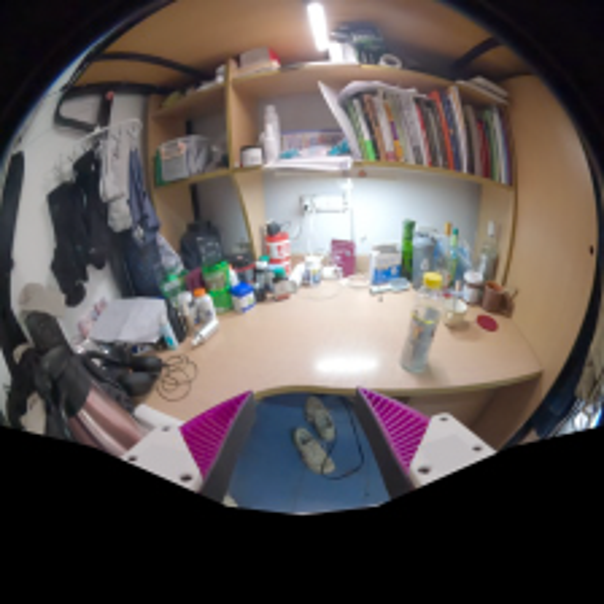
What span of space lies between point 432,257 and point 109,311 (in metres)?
1.209

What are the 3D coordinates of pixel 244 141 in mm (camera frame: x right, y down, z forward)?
(-214, -572, 684)

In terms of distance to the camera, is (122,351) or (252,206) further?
(252,206)

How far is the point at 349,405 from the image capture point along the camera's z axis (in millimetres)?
1268

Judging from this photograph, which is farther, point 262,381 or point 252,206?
point 252,206

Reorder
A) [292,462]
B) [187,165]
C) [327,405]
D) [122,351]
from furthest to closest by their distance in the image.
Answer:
[327,405]
[292,462]
[187,165]
[122,351]

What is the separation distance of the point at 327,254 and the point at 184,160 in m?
0.747

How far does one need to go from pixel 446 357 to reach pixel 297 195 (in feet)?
2.970

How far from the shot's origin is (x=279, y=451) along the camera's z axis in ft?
3.421

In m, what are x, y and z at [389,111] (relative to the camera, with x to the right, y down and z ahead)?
(0.273, -0.598, 0.518)

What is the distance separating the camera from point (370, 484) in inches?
32.71

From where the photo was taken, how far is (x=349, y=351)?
59.4 centimetres

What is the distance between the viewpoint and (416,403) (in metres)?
0.666

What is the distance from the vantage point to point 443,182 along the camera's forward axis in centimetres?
85.7

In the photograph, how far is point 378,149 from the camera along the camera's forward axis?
60.7cm

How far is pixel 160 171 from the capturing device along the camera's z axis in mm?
672

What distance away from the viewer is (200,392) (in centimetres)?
48.6

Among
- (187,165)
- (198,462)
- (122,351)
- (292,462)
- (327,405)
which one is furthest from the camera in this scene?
(327,405)

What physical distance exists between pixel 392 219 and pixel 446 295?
0.439 m

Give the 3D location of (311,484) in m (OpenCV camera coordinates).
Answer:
(0.038, 0.875, 0.866)

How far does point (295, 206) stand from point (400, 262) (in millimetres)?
546

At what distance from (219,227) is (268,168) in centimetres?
58.2
